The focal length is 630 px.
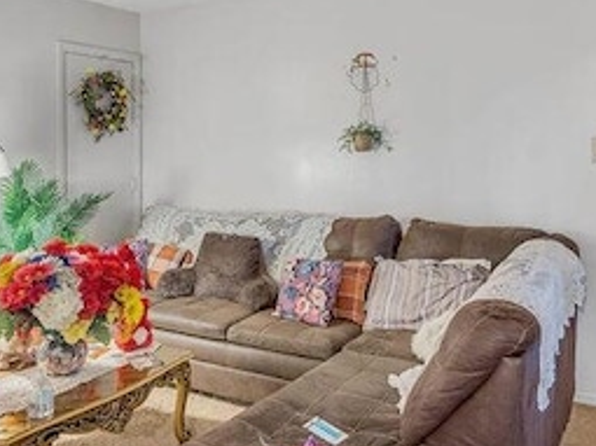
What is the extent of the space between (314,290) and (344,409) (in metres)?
1.13

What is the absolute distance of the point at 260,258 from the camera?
12.8 ft

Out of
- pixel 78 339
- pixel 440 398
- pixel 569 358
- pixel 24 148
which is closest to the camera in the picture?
pixel 440 398

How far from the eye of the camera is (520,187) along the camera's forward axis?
3512 millimetres

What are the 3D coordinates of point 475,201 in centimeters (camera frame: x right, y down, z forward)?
(104, -13, 365)

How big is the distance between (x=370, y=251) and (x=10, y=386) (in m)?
1.93

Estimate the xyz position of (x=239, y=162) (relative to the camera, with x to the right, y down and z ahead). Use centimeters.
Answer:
(-42, -45, 454)

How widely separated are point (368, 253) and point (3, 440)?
6.77ft

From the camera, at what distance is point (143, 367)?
2677 millimetres

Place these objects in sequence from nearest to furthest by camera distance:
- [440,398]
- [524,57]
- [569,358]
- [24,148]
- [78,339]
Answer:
[440,398] → [78,339] → [569,358] → [524,57] → [24,148]

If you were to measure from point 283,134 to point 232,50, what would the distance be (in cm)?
76

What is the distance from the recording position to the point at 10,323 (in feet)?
7.85

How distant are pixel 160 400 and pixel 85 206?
1.44m

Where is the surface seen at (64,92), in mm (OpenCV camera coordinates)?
(-1633, -928, 4361)

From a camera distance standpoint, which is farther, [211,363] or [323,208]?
[323,208]

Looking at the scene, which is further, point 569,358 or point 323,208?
point 323,208

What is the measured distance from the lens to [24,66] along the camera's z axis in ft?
13.5

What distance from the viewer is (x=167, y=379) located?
2.81 m

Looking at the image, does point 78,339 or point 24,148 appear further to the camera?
point 24,148

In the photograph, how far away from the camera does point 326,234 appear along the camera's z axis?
3.79m

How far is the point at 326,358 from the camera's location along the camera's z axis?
315cm

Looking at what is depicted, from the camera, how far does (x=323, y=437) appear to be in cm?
210

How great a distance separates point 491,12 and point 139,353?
262cm
